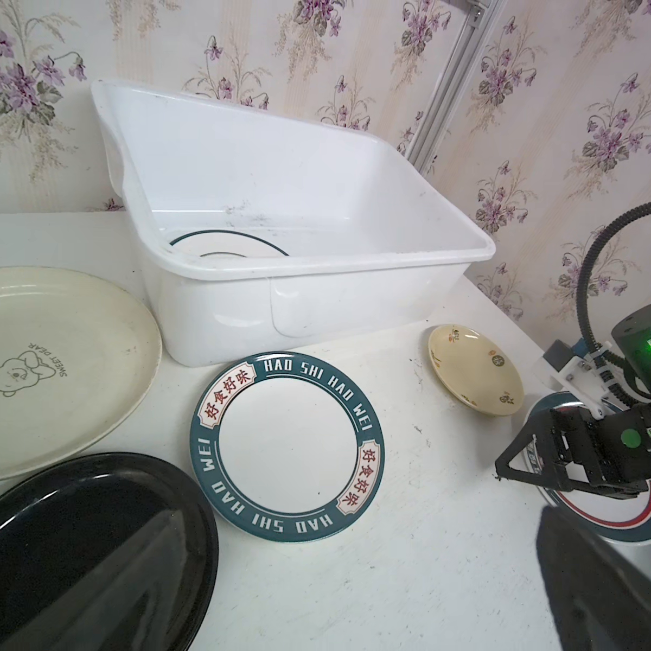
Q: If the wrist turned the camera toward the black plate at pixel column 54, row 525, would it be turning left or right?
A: Left.
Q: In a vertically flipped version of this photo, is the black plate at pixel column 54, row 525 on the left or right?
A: Left.
